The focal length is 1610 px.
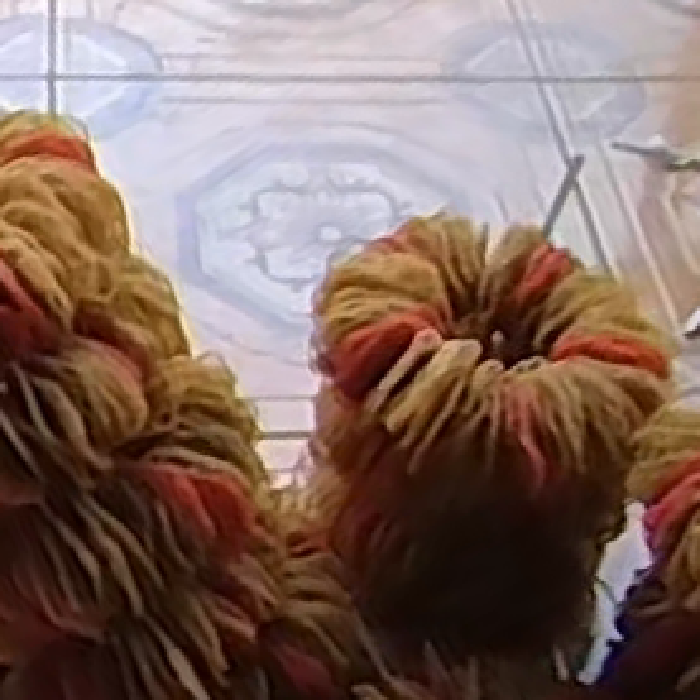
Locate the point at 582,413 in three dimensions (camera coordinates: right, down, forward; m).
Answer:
(0.114, 0.031, 0.792)

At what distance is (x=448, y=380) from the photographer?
31.03 inches

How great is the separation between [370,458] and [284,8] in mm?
632

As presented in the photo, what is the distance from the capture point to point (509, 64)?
1314 mm

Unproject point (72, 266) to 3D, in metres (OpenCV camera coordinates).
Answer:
(-0.119, -0.036, 0.691)

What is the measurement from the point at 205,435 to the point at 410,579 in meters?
0.18

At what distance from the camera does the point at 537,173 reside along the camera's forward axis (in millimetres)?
1205

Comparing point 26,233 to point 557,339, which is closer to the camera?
point 26,233

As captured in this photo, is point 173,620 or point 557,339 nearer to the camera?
point 173,620

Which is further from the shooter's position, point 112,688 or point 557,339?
point 557,339

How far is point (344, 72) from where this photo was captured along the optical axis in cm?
132.0

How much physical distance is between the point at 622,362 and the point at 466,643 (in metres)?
0.20

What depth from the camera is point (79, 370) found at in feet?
2.29

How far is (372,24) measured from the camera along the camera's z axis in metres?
1.37

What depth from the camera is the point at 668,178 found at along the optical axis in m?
1.21

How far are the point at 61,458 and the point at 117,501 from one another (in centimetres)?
3.9

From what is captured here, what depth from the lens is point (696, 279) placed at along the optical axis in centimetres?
114.4

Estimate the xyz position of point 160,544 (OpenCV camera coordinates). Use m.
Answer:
(-0.086, 0.089, 0.732)

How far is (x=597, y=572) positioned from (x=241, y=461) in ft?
0.85

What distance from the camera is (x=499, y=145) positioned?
4.055ft

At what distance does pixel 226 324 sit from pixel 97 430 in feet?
1.31
